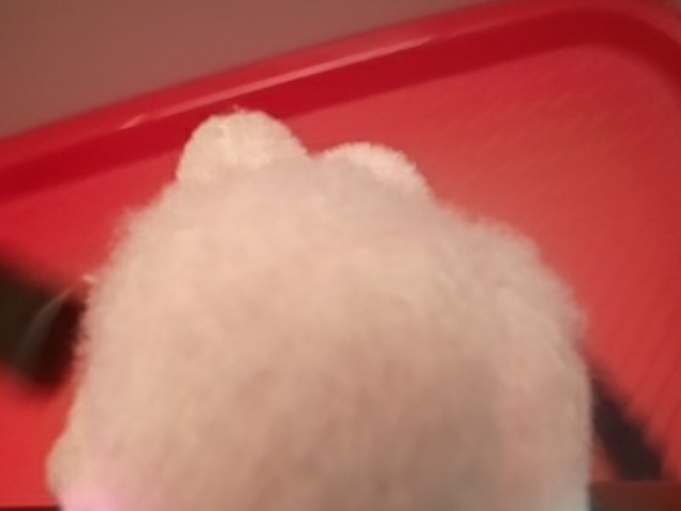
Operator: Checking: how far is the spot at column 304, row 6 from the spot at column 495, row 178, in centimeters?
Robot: ~9.8 cm.
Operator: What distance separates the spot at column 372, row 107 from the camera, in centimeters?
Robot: ~26.0 cm.
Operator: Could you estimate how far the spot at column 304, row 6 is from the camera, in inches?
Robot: ~9.2 in.
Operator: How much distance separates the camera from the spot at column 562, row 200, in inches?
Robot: ~9.6 in.
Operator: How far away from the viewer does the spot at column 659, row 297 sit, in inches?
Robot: ~9.2 in.
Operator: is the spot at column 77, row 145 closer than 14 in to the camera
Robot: Yep.
